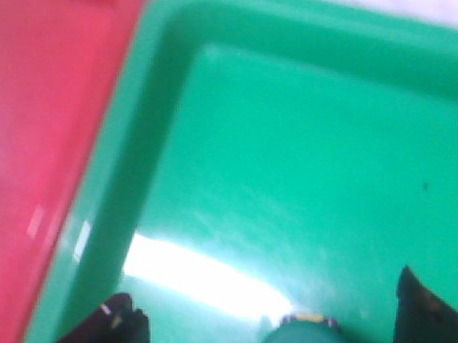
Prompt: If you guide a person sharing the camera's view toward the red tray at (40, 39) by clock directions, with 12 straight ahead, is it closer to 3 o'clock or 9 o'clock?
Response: 9 o'clock

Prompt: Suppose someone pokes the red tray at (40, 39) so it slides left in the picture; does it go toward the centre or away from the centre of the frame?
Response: Away from the centre

